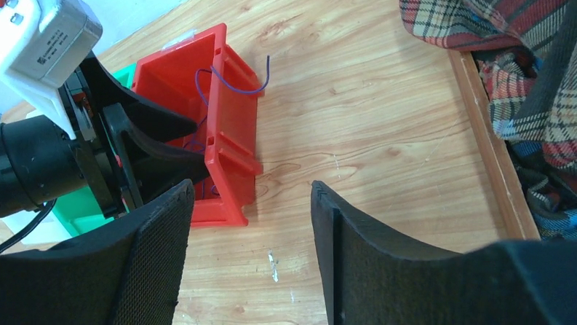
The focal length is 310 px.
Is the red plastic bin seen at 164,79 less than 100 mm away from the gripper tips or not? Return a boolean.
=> False
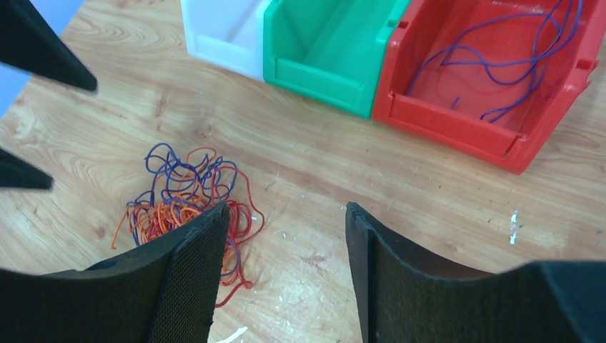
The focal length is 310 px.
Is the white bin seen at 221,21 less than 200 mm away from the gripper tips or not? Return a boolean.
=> False
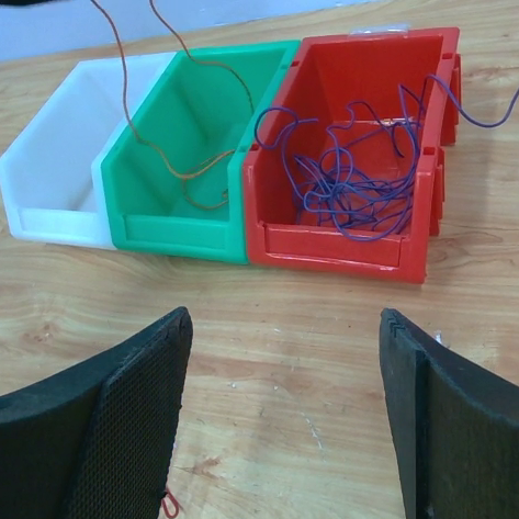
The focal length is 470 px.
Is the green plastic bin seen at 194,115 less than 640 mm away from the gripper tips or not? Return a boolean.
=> True
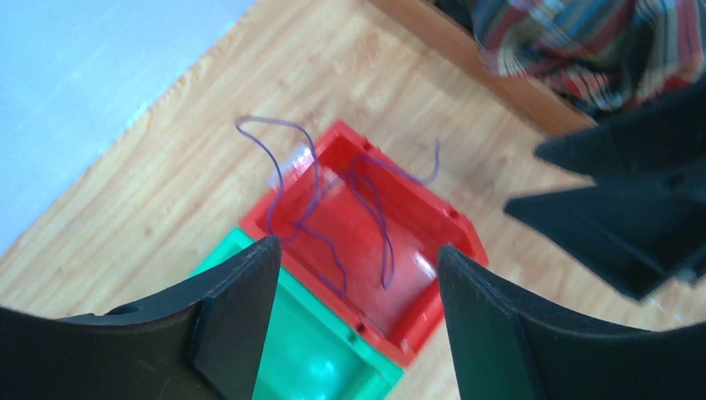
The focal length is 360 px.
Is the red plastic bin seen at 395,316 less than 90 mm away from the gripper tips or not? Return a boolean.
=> False
